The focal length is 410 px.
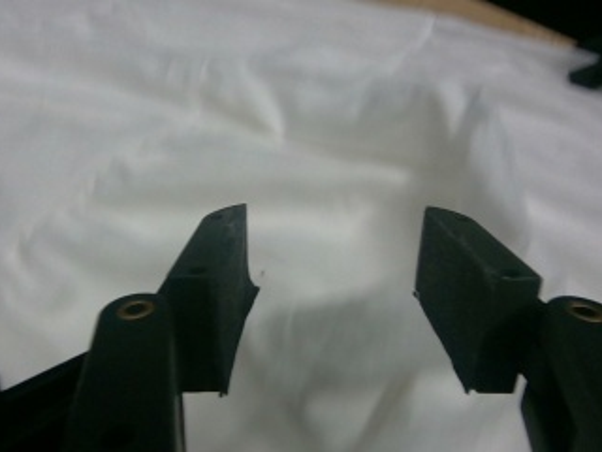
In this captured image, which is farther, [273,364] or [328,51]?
[328,51]

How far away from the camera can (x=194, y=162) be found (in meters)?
0.274

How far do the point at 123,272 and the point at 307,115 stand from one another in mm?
176

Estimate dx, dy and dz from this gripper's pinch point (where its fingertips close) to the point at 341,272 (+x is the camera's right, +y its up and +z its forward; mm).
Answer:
(14, -18, 112)

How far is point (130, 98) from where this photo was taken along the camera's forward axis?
31.0cm

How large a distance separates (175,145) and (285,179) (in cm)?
8.1

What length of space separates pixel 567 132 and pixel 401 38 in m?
0.176

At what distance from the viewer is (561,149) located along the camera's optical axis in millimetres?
305

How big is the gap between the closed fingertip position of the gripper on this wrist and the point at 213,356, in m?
0.048

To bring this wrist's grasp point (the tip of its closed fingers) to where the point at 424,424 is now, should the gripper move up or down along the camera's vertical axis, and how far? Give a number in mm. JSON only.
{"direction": "down", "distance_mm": 79}

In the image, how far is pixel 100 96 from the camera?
1.008ft

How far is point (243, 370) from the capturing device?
0.192 metres

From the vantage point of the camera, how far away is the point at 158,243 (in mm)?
232

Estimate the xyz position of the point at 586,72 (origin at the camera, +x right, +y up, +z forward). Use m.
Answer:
(0.250, 0.135, 0.358)

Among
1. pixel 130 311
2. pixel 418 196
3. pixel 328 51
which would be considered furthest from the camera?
pixel 328 51

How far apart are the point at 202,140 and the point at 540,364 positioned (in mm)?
259

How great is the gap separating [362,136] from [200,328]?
0.823ft

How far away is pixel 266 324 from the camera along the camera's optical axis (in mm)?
207

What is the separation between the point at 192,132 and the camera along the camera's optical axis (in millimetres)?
292

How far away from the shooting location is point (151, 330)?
64mm

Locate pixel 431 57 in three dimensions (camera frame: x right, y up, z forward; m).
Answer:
(0.122, 0.158, 0.383)

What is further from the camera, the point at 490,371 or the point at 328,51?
the point at 328,51

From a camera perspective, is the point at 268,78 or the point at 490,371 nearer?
the point at 490,371

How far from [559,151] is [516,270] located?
28.2 cm

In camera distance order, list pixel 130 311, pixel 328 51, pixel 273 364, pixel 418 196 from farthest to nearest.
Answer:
pixel 328 51 > pixel 418 196 > pixel 273 364 > pixel 130 311

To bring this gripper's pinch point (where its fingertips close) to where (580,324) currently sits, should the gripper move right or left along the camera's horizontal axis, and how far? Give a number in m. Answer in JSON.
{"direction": "right", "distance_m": 0.037}

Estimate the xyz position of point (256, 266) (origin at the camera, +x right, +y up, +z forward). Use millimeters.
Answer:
(-25, -23, 229)
